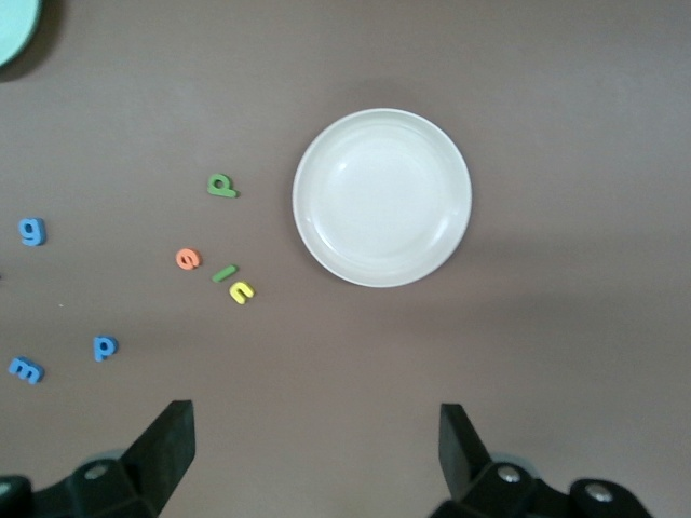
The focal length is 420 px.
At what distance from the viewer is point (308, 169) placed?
463mm

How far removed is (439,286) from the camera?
51.3cm

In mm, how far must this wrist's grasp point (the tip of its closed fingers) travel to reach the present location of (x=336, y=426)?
427

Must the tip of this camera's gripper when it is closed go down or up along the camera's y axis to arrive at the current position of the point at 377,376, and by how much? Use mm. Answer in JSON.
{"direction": "down", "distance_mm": 90}

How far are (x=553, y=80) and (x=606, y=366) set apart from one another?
1.180 feet

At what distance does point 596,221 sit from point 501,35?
0.24 m

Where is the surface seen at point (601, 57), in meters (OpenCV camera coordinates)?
(0.277, -0.222, 0.452)

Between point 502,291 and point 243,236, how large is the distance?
32.3cm

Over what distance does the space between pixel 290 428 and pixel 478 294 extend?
30.5 centimetres

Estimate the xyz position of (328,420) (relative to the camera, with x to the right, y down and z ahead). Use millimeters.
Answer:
(-26, 213, 556)

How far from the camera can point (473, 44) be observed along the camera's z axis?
0.45 meters

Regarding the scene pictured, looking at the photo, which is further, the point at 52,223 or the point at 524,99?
the point at 52,223

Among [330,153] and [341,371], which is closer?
[330,153]

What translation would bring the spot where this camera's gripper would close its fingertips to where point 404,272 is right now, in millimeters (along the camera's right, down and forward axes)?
(77, -46, 330)

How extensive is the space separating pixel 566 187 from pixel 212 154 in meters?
0.41

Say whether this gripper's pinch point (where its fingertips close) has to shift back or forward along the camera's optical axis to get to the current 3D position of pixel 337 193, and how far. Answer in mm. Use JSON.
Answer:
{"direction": "forward", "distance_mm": 320}

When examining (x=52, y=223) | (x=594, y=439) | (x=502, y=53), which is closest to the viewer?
(x=502, y=53)

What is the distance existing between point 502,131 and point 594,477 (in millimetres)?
484

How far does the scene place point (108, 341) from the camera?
0.53m

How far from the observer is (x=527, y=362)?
53.3 cm

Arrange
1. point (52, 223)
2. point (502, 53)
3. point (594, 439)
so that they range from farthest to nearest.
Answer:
point (594, 439), point (52, 223), point (502, 53)

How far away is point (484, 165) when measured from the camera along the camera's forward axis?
479 millimetres

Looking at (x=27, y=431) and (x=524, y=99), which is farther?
(x=27, y=431)

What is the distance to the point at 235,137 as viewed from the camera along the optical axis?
0.48 metres

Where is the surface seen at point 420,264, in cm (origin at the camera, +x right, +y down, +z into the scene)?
(8.5, 0.5, 49.2)

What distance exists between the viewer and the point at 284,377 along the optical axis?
54.3cm

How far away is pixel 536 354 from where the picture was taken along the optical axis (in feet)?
1.74
